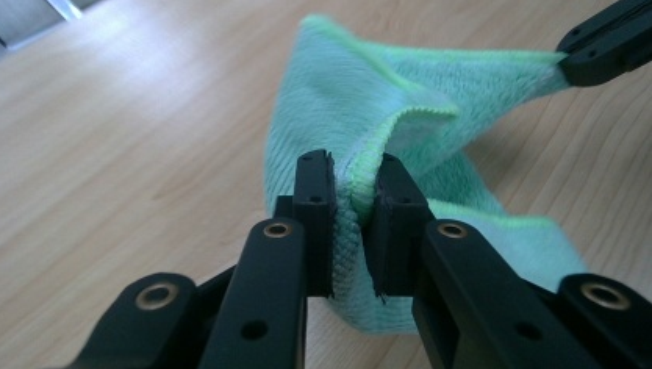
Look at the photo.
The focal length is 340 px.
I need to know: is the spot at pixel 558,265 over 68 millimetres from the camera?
yes
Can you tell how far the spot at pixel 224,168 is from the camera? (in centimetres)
The depth is 21.9 centimetres.
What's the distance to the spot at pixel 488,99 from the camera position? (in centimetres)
I'd say 15.9 centimetres.
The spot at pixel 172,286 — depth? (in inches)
Approximately 2.4 inches.
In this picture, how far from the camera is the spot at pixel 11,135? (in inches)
9.5 inches.
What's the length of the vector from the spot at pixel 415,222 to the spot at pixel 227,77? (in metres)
About 0.220 metres, straight-line.
